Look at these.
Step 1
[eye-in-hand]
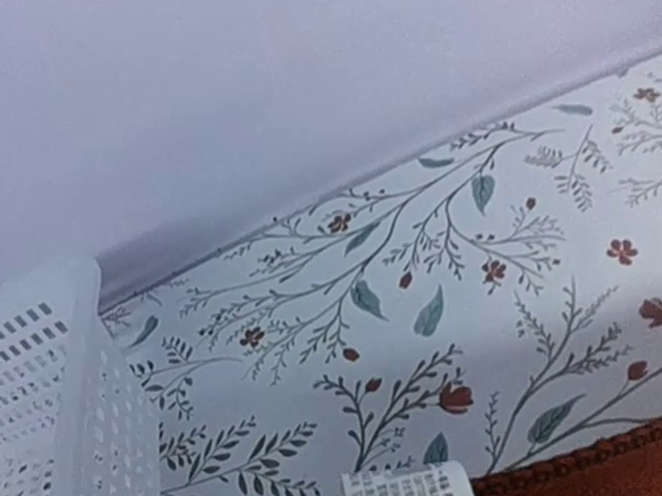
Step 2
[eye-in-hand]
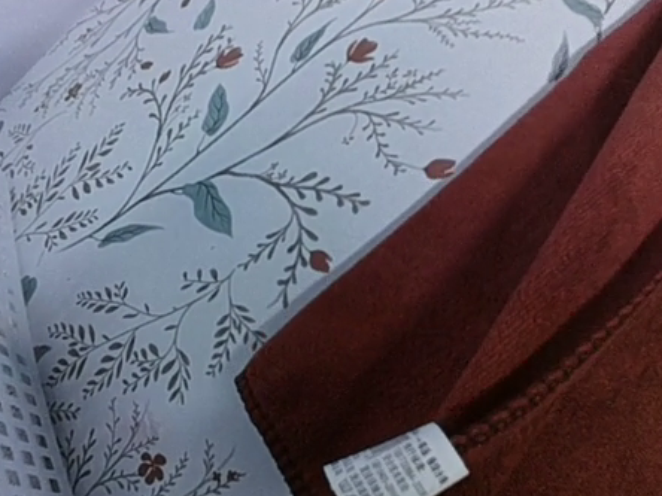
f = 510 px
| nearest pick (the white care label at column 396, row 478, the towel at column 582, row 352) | The white care label. |
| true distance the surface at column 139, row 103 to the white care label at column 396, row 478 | 246 millimetres. |
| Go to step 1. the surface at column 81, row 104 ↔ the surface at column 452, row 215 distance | 240 millimetres. |
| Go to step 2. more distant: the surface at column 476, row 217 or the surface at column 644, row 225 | The surface at column 476, row 217. |
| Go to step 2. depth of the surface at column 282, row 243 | 198 millimetres. |
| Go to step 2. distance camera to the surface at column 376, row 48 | 218 millimetres. |
